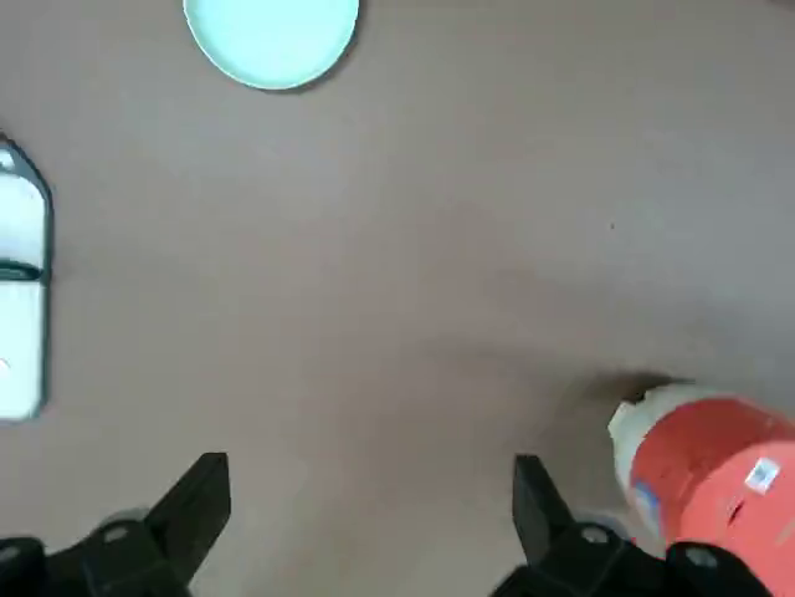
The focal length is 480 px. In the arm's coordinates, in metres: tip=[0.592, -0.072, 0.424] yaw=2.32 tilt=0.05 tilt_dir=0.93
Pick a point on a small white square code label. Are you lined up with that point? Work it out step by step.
Small white square code label: pixel (765, 469)
Spot straight below the gripper: (395, 285)
Error right in the image ~ 0.328 m
Error up in the image ~ -0.139 m
Image right, in the arm's axes = (cos(yaw), sin(yaw)) = (cos(2.32), sin(2.32)) = (-0.681, 0.732)
Image up, in the arm's axes = (-sin(yaw), cos(yaw)) = (-0.732, -0.681)
Move = error right * image right + error up * image up = 0.328 * (-0.681, 0.732) + (-0.139) * (-0.732, -0.681) = (-0.122, 0.335) m
New position = tip + move = (0.592, -0.072) + (-0.122, 0.335) = (0.470, 0.263) m
Length of the move = sqrt((-0.122)**2 + 0.335**2) = 0.357 m
Lined up (within 0.02 m)? 0.357 >= 0.02, so no
